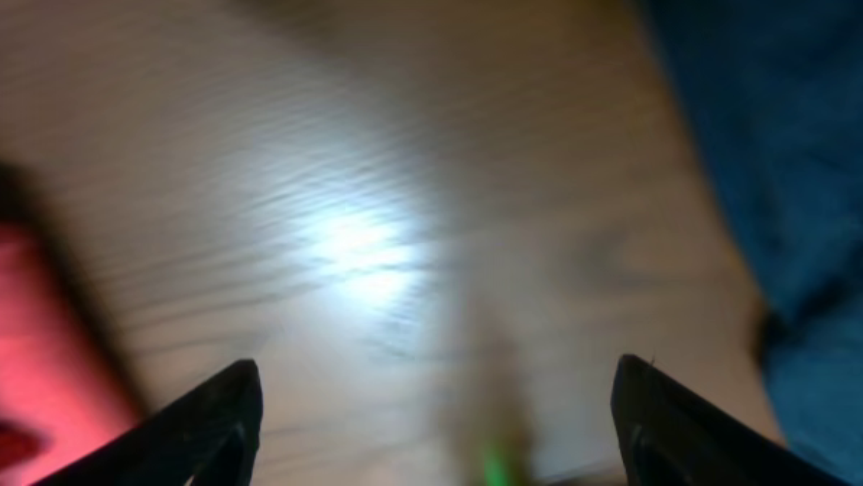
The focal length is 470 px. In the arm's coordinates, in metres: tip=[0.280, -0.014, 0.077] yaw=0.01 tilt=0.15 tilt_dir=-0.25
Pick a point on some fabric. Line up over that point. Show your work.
Fabric: at (776, 35)
Going straight down, the gripper lands at: (400, 208)
Offset right in the image ~ 0.119 m
Offset up in the image ~ 0.061 m
Image right, in the arm's axes = (cos(yaw), sin(yaw)) = (cos(0.01), sin(0.01)) = (1.000, 0.010)
Image up, in the arm's axes = (-sin(yaw), cos(yaw)) = (-0.010, 1.000)
Move = offset right * image right + offset up * image up = 0.119 * (1.000, 0.010) + 0.061 * (-0.010, 1.000) = (0.118, 0.062) m
New position = tip + move = (0.280, -0.014) + (0.118, 0.062) = (0.398, 0.048) m
Length of the move = sqrt(0.118**2 + 0.062**2) = 0.133 m
Lined up already (within 0.02 m)? 0.133 >= 0.02, so no
